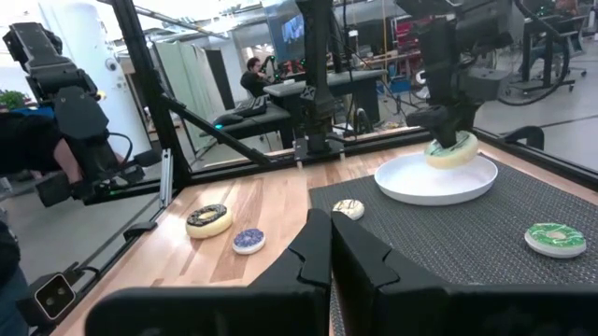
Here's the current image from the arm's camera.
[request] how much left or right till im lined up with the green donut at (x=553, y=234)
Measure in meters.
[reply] Right by 0.258 meters
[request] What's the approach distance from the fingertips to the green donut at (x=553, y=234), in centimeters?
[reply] 18.4 centimeters
